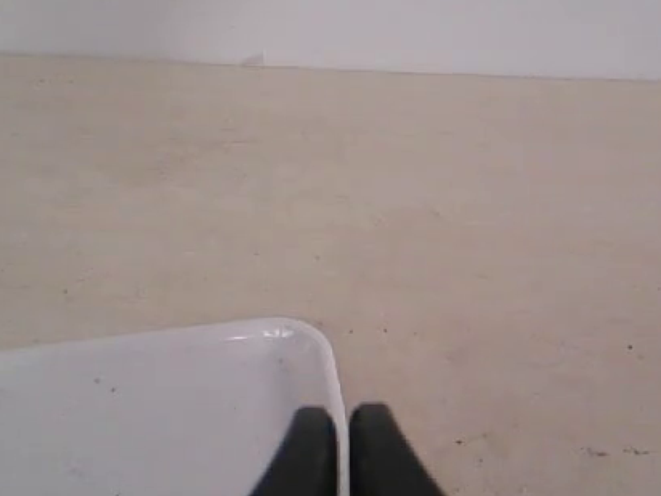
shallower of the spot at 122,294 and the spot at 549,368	the spot at 549,368
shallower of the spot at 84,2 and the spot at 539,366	the spot at 539,366
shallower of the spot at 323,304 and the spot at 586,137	the spot at 323,304
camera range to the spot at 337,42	70 cm
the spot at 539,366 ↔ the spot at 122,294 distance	23 cm
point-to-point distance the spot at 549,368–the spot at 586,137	26 cm
